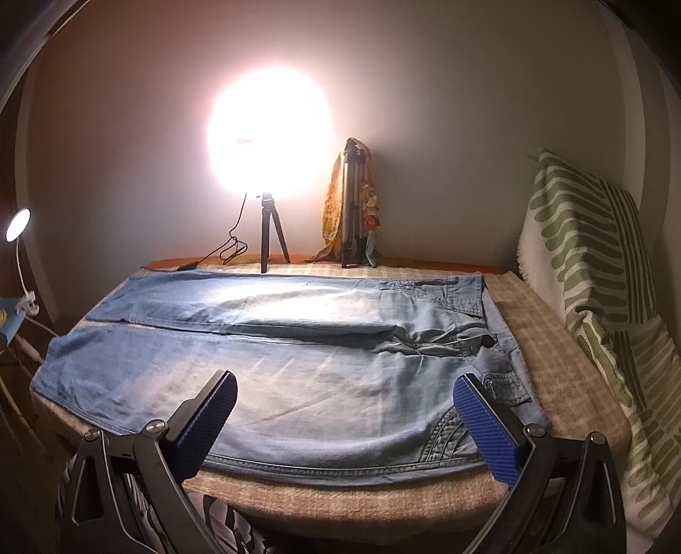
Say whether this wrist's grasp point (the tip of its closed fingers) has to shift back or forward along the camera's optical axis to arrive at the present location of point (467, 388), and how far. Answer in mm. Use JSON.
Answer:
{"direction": "back", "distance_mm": 30}

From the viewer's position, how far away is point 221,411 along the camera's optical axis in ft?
0.296

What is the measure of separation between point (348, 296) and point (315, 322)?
0.443 ft

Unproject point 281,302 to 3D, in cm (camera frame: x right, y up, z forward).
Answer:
(-12.2, -1.8, 49.9)

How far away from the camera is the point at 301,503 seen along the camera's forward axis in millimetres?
192

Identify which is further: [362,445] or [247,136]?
[247,136]

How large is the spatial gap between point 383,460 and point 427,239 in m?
0.609

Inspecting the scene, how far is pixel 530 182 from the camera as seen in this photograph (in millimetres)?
580

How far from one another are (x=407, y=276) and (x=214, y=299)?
451 millimetres

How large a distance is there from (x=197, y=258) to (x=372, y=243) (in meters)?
0.553

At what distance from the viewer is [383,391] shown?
12.33 inches

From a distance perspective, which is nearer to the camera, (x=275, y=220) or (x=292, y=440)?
(x=292, y=440)

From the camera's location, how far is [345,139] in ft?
1.893

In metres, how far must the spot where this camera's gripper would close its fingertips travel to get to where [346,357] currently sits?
0.251

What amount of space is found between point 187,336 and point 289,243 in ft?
1.337

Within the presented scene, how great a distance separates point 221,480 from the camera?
0.202 meters

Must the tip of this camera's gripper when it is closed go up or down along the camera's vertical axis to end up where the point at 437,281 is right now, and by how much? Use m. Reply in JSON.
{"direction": "up", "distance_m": 0.062}

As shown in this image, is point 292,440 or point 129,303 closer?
point 292,440

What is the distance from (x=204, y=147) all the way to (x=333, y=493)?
82.2 centimetres

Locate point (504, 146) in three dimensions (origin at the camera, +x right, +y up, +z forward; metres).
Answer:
(0.441, 0.404, 0.545)

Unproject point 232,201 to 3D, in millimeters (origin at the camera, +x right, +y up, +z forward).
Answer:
(-321, 264, 677)

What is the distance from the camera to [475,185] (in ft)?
2.020

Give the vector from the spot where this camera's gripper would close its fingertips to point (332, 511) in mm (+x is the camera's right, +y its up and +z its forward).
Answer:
(-12, -171, 58)

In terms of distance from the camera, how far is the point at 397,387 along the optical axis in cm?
31.8

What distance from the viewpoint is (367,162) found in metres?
0.562
